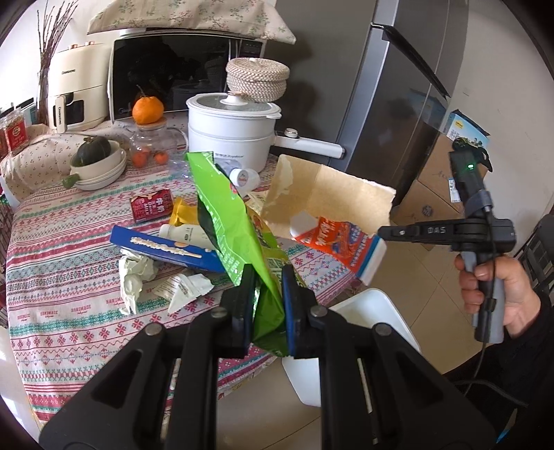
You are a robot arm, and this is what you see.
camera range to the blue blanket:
blue blanket not visible
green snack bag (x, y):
[228, 221]
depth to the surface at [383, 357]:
4.8 cm
